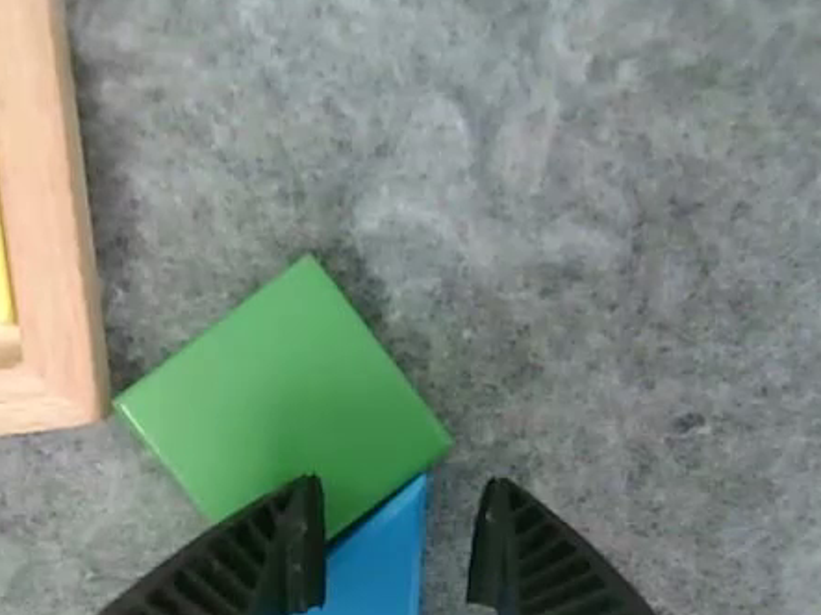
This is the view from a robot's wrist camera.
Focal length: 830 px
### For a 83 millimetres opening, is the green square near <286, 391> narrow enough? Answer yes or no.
Yes

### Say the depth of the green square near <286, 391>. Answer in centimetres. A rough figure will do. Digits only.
12

